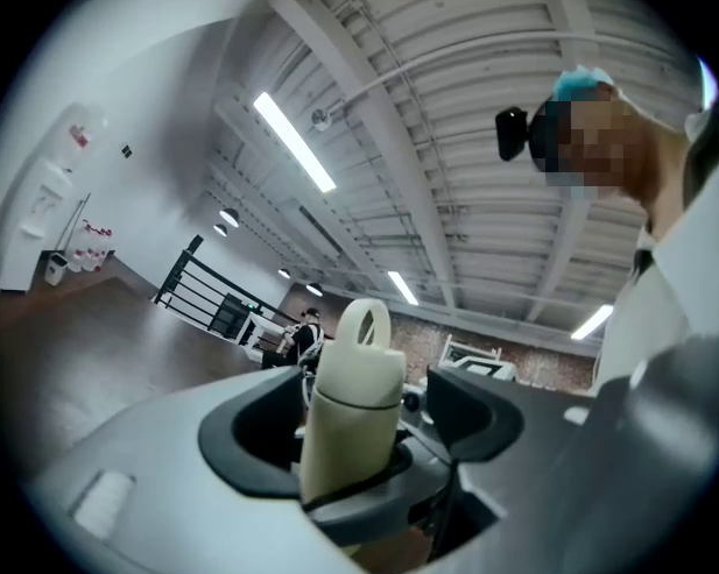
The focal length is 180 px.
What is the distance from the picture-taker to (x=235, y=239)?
4.623m

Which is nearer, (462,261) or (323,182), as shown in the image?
(323,182)

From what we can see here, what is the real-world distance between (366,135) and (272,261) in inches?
185.42

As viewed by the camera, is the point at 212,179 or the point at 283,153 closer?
the point at 283,153

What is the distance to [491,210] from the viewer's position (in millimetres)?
1565

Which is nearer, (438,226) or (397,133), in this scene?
(397,133)

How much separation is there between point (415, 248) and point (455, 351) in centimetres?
213.9

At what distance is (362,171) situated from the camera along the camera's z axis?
1949 millimetres

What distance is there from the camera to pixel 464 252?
7.636 ft

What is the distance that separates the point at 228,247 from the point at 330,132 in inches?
183.88

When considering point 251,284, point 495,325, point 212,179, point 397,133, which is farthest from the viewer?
point 251,284

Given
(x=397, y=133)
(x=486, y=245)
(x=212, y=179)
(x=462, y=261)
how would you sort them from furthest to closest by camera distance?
(x=212, y=179)
(x=462, y=261)
(x=486, y=245)
(x=397, y=133)

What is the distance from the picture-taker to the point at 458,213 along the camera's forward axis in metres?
1.841

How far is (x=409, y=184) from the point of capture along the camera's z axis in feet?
4.786

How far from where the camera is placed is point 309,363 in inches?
75.80

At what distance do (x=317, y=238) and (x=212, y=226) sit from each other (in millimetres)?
3538

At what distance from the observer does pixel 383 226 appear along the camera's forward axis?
2.729 metres

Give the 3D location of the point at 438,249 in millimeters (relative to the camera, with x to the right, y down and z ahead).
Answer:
(1019, -479, 2109)

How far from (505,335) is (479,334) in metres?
0.524

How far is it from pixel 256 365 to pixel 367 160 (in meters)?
3.295

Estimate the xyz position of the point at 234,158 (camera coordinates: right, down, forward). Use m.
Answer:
(-2.552, -2.587, 2.634)

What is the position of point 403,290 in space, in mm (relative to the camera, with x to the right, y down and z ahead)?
(813, 64, 3158)

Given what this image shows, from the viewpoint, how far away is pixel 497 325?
295.1cm
